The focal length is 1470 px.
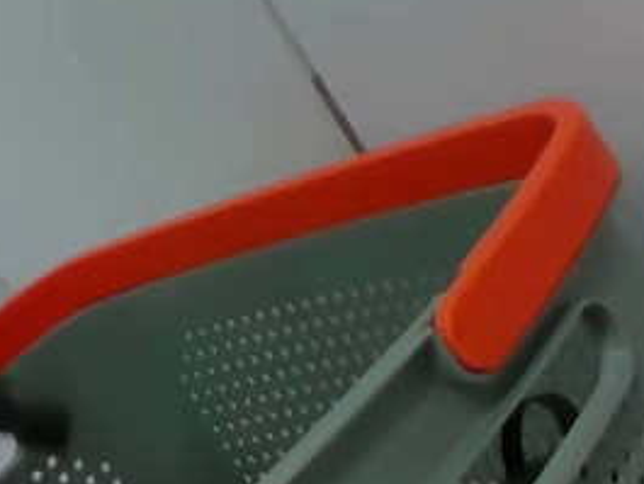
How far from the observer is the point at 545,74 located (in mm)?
538

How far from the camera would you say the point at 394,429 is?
37.4cm

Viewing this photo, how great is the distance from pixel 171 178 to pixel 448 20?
230 mm

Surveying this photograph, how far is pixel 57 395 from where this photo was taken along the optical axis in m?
0.678

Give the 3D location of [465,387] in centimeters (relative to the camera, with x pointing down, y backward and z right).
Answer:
(3.8, -39.2, 3.7)

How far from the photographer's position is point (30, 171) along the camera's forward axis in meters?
0.822

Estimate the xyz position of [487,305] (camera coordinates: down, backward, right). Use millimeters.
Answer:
(17, -400, 44)

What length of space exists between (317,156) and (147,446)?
16.0 centimetres

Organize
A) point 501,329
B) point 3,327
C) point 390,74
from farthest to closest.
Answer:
point 3,327, point 390,74, point 501,329

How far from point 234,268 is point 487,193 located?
0.149m

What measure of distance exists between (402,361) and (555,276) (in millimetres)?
66

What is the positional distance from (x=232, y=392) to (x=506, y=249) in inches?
10.26

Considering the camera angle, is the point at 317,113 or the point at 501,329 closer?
the point at 501,329

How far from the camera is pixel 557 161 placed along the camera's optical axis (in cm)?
43.7

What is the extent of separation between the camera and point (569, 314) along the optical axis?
1.416 ft

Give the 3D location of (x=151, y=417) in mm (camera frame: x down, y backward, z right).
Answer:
(81, -684, -79)

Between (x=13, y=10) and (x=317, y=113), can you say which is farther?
(x=13, y=10)

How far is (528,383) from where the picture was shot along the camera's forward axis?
1.343 ft

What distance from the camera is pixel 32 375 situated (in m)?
0.674

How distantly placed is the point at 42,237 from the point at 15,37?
157 mm

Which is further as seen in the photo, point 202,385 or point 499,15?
point 202,385

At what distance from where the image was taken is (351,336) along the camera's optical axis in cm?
58.0

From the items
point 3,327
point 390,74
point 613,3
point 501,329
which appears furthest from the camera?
point 3,327
